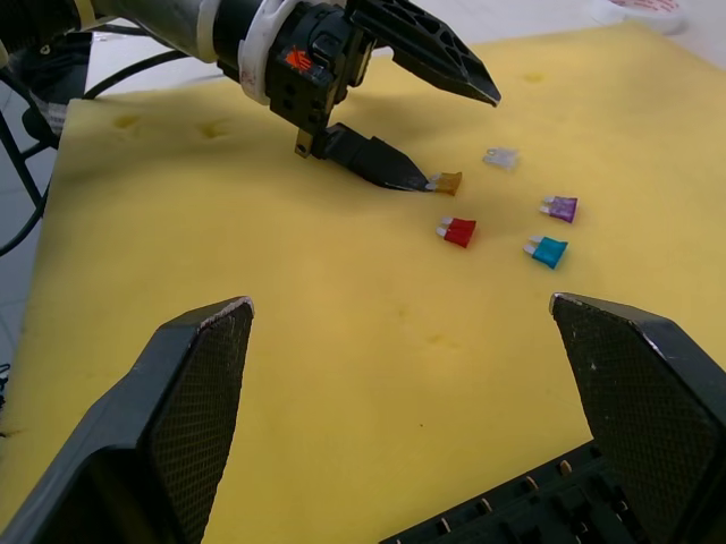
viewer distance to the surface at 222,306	91 millimetres
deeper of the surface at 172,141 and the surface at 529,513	The surface at 172,141
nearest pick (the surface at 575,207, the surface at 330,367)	The surface at 330,367
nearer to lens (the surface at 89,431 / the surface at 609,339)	The surface at 89,431
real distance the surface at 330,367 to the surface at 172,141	198 millimetres
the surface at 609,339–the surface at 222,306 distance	74 millimetres
